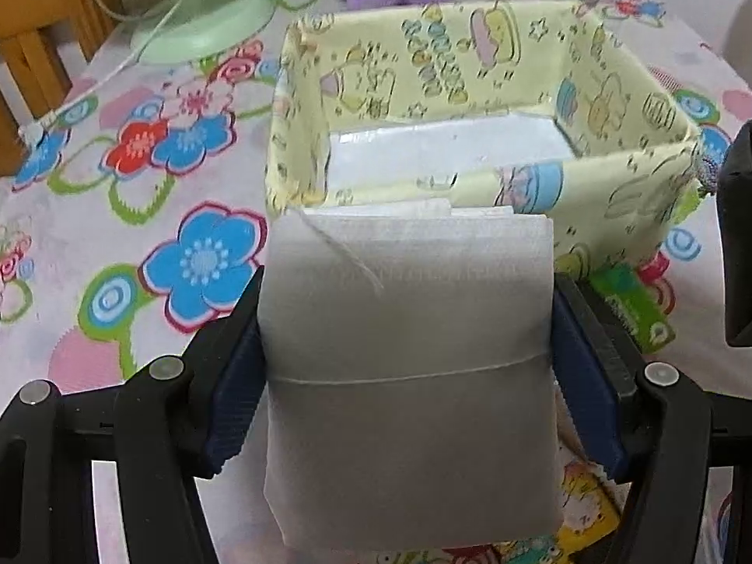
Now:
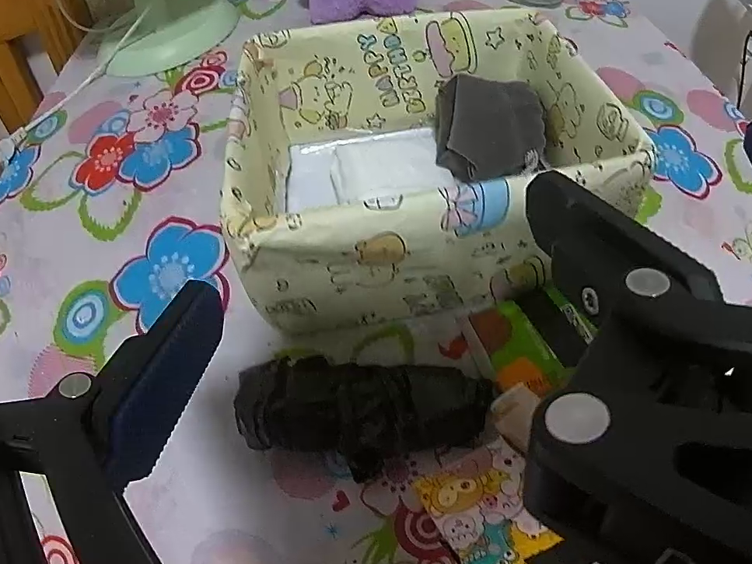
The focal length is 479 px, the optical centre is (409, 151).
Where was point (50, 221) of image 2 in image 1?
[78, 204]
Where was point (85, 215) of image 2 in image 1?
[115, 199]
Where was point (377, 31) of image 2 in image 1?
[422, 18]
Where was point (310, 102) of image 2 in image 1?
[352, 88]
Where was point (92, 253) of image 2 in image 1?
[121, 236]
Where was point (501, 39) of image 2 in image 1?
[544, 30]
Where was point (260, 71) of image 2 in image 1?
[303, 55]
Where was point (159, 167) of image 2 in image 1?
[192, 153]
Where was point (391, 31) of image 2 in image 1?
[436, 18]
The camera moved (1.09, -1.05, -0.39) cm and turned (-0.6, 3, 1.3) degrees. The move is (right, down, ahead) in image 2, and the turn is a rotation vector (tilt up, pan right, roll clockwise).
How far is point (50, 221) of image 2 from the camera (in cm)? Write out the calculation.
Match in image 1: (78, 204)
Lens distortion: too large to triangulate
Estimated depth ≈ 29.2 cm
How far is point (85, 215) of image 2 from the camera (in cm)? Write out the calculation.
Match in image 1: (115, 199)
Lens distortion: too large to triangulate
Estimated depth ≈ 29.7 cm
